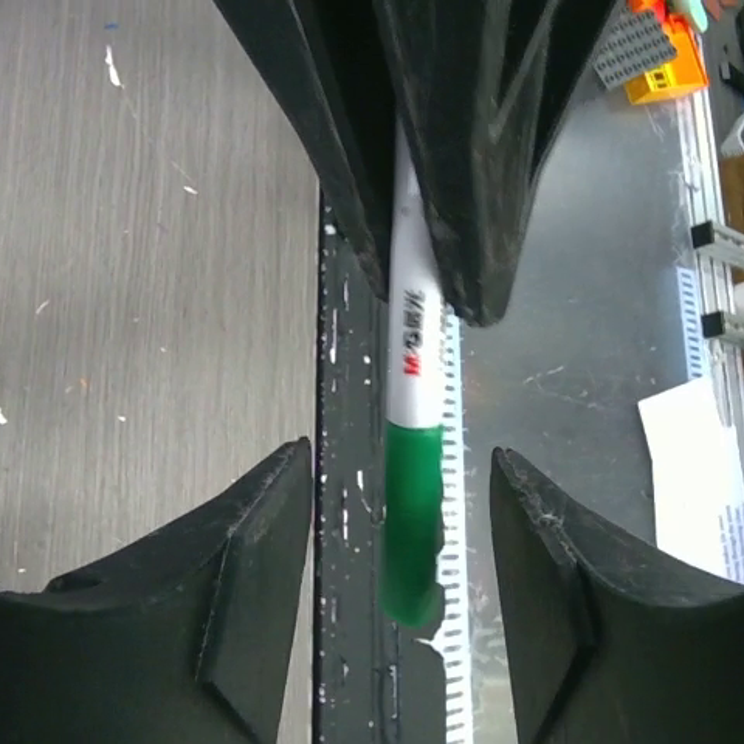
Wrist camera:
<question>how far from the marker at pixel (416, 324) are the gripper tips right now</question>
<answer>The gap is 0.045 m.</answer>
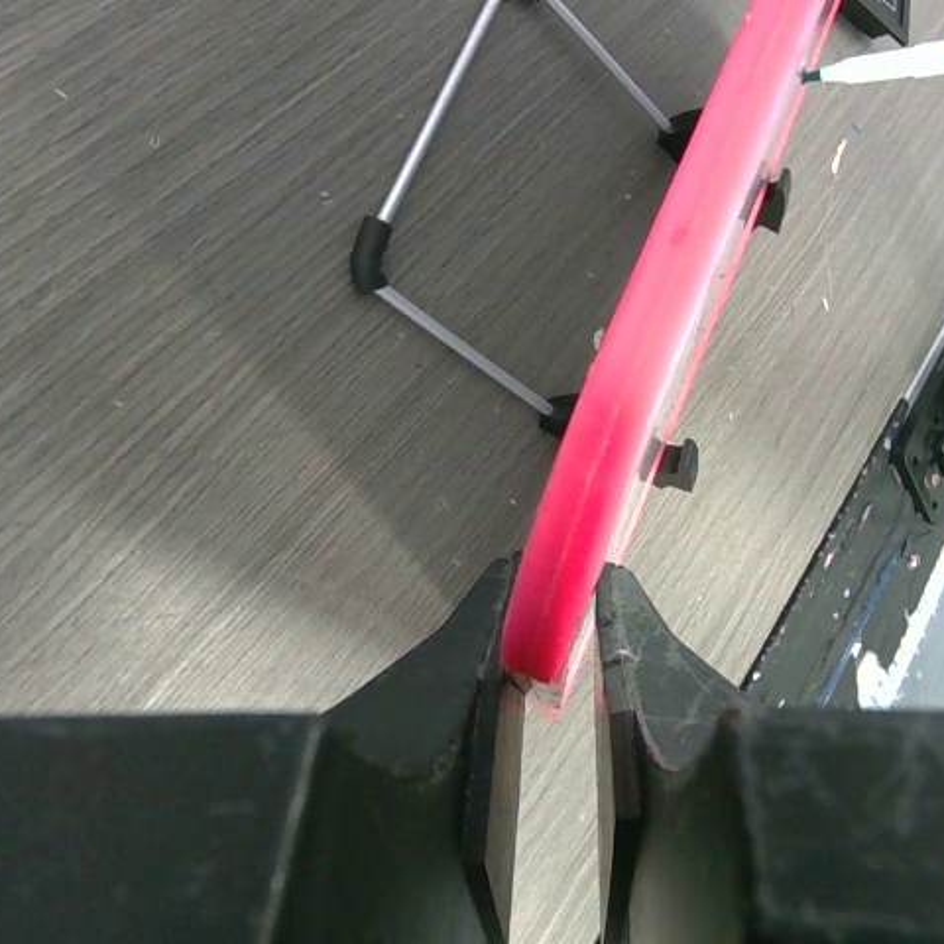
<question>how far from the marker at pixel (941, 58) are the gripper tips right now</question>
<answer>The gap is 0.226 m.</answer>
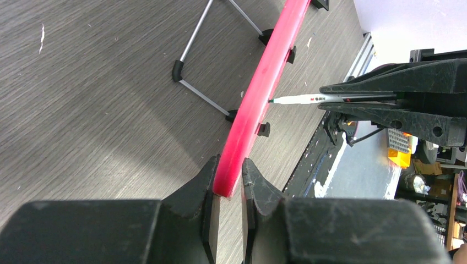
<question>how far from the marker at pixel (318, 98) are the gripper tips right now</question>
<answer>The gap is 0.149 m.</answer>
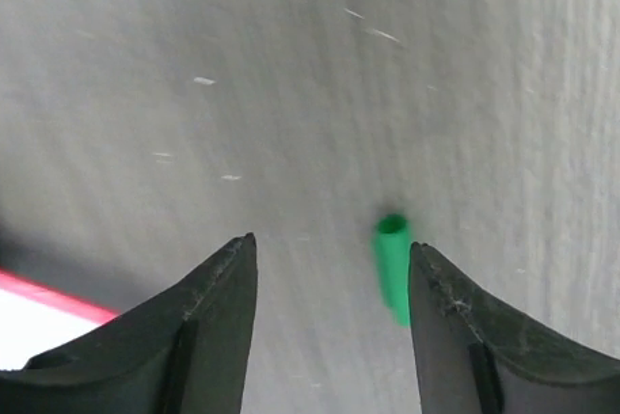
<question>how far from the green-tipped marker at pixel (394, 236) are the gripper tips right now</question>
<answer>The gap is 0.045 m.</answer>
